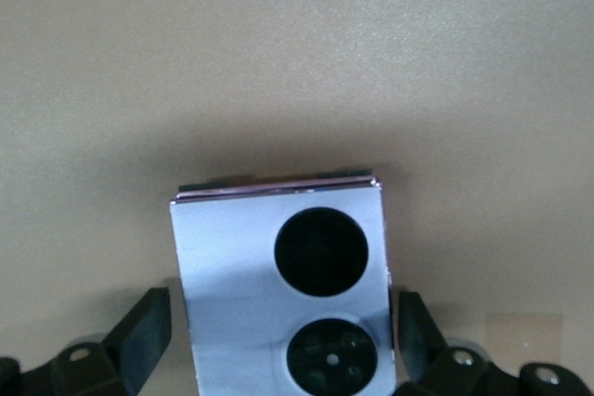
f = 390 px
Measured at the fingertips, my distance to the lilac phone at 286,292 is 0.030 meters.
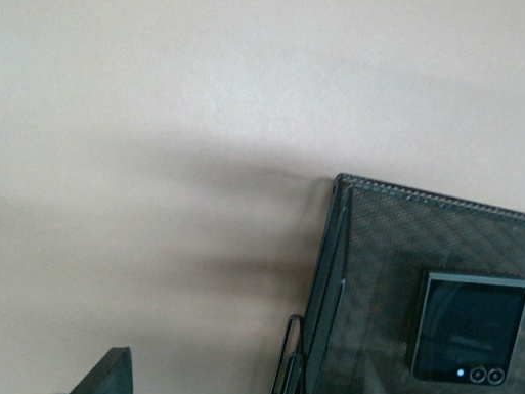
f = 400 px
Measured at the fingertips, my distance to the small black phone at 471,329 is 0.188 meters.
